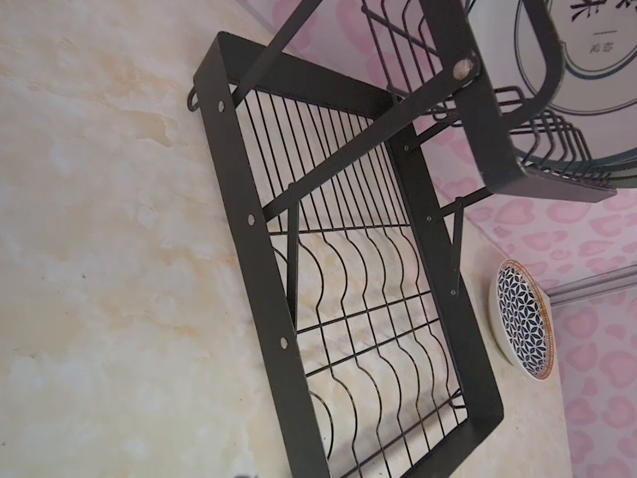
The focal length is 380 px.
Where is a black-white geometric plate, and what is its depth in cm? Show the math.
Position in the image: (521, 320)
Edge pixels: (511, 259), (527, 373)
Span in the image = √((527 − 511)² + (373 − 259)²) = 115 px
Physical span ≈ 19.2 cm
Distance from the camera = focal length × physical span ÷ span in the image = 380 × 19.2 ÷ 115 = 63.4 cm
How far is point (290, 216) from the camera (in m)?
0.276
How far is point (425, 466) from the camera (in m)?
0.399
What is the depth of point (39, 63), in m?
0.282
